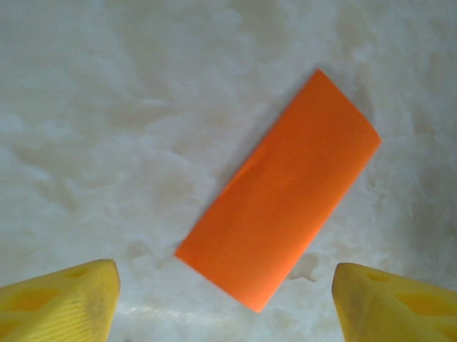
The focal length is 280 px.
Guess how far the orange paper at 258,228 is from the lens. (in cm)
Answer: Somewhere near 23.5 centimetres.
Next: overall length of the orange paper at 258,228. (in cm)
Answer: Roughly 20.0 centimetres at its longest.
